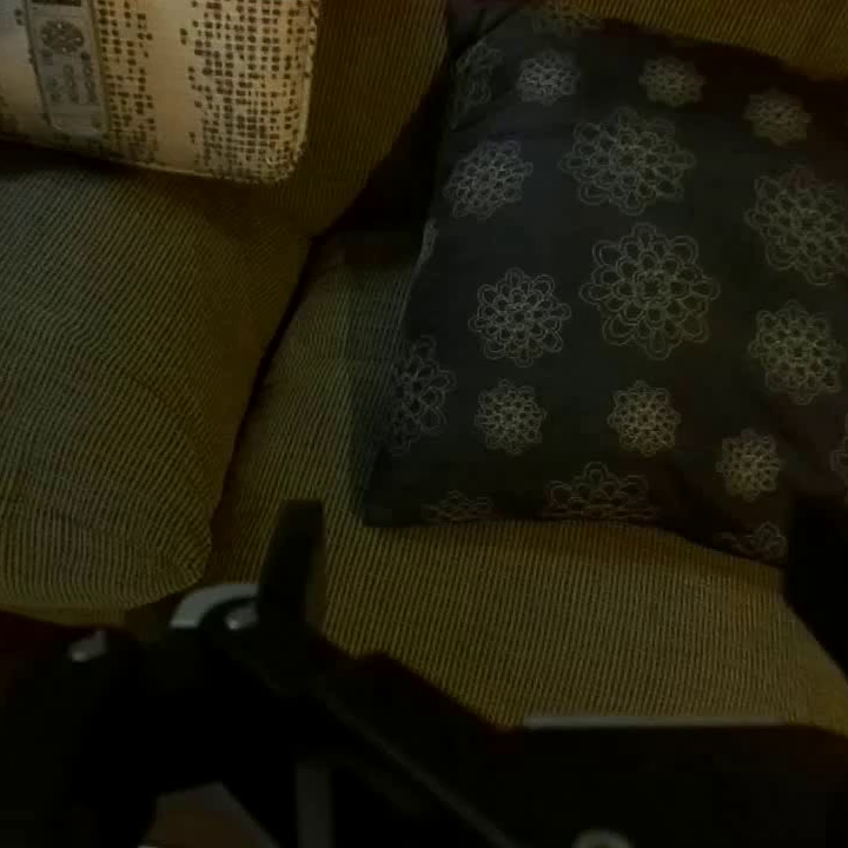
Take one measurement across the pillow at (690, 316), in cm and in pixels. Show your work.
Actual span ≈ 41.0 cm
Endpoints: (671, 528), (716, 46)
Span in pixels = √((716 − 671)² + (528 − 46)²) = 484 px
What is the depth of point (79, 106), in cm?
67.1
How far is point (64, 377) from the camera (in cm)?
64.5
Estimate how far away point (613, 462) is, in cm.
65.3
